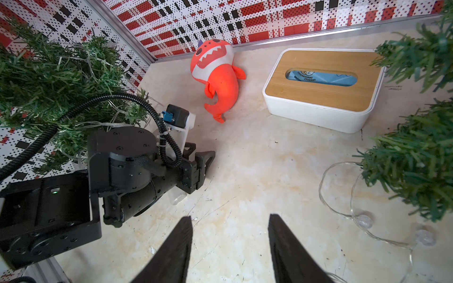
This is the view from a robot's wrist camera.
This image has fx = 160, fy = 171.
Operator: Is the orange plush @ (213,70) leftward or rightward of the gripper?
A. right B. left
Robot: B.
Operator: How far away from the viewer does the orange plush @ (213,70) sit?
A. 39.5 centimeters B. 74.3 centimeters
Robot: A.
